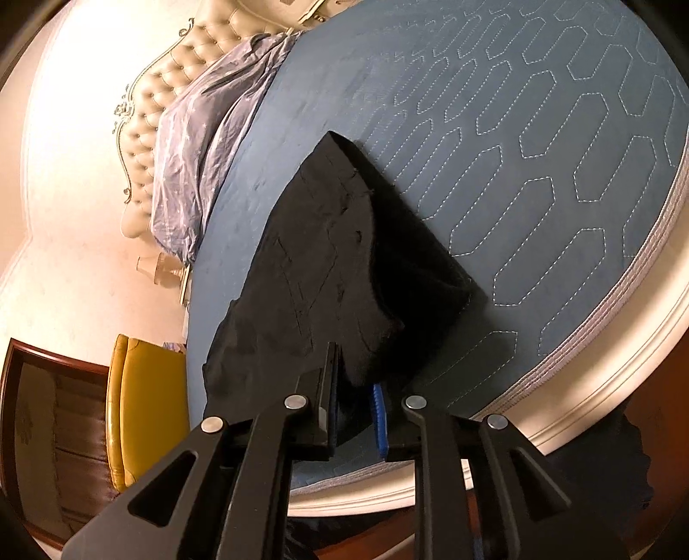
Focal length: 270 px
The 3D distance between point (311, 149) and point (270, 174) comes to 0.175 m.
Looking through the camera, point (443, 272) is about 0.146 m away.
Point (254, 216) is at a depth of 0.503 m.
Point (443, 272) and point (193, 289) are 1.563 m apart.
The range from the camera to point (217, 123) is 1.016 m.
